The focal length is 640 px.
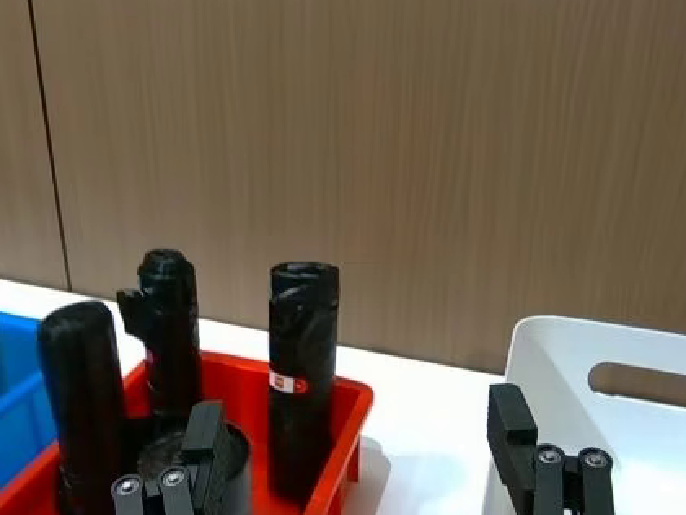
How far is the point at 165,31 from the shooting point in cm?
57.8

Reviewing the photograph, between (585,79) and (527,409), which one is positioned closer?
(527,409)

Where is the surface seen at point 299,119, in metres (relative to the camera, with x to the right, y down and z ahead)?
(-0.040, -0.124, 0.571)

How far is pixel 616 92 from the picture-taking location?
48.2cm

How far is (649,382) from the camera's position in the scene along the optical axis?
0.56m

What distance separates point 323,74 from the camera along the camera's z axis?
21.60 inches

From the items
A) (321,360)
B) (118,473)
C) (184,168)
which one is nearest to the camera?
(118,473)

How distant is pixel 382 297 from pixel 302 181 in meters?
0.13

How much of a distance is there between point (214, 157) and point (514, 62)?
290 millimetres

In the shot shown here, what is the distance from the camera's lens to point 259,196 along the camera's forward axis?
2.016 feet

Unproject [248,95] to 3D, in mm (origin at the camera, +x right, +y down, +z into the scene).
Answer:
(-86, -149, 577)

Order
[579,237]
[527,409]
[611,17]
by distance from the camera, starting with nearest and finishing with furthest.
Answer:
[527,409] < [611,17] < [579,237]

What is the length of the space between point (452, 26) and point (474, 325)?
267 mm

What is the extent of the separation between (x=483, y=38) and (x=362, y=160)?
0.481ft

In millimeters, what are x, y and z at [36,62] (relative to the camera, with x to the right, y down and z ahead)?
(-309, -197, 631)

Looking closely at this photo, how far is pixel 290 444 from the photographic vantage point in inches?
17.05

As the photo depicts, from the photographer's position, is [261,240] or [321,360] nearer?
[321,360]

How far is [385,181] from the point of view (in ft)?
1.87

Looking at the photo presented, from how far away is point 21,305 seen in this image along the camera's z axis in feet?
2.31

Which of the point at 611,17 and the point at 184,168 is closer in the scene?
the point at 611,17

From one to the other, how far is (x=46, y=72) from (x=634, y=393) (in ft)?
2.10

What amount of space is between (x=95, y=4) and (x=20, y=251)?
1.005 feet

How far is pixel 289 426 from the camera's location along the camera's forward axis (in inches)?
16.90
